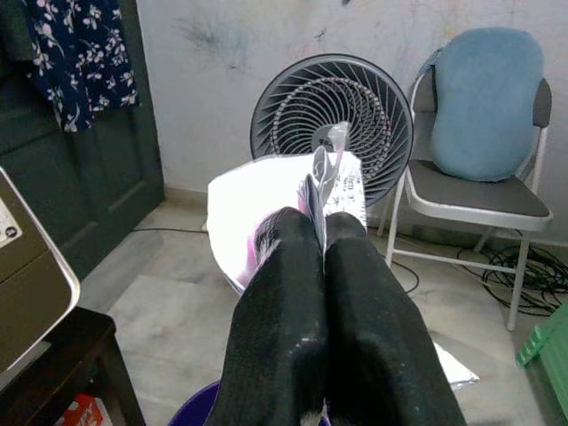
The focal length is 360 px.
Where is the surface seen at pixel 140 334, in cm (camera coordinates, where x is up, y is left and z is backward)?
(-34.2, 39.7, -100.6)

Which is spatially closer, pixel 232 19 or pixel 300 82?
pixel 300 82

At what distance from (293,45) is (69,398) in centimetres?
113.8

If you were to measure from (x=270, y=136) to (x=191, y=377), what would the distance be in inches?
26.24

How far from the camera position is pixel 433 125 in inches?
45.26

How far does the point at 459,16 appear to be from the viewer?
3.560 feet

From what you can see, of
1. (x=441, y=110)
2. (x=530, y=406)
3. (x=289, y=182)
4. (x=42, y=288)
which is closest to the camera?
(x=289, y=182)

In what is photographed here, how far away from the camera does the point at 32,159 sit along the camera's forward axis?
947 mm

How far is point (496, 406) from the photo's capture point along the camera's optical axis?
35.26 inches

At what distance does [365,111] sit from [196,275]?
0.84 m

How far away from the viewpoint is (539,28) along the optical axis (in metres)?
1.06

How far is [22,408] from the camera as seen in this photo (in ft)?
1.43

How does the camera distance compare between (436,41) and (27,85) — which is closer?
(27,85)

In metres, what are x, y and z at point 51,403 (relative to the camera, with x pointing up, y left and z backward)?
(-0.243, 0.293, -0.460)

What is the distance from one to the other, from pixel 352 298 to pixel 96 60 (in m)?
1.22

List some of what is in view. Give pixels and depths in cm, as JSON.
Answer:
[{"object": "crumpled white-and-pink wrapper", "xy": [253, 197], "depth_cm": 12.4}]

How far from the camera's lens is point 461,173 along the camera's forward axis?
43.74 inches

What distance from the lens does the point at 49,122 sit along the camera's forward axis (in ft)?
3.23
